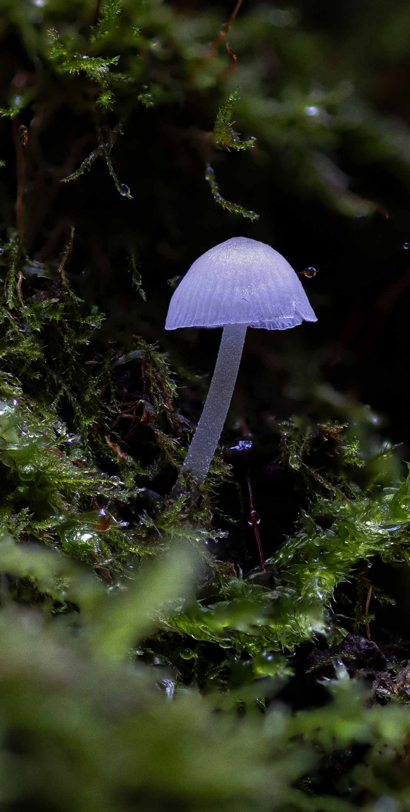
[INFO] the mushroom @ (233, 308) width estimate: 0.4 in
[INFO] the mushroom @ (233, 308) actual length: 0.7 in
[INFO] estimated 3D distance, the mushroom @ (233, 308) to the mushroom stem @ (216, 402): 0.4 in
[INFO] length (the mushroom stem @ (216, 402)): 0.5 in
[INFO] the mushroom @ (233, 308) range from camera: 2.0 in
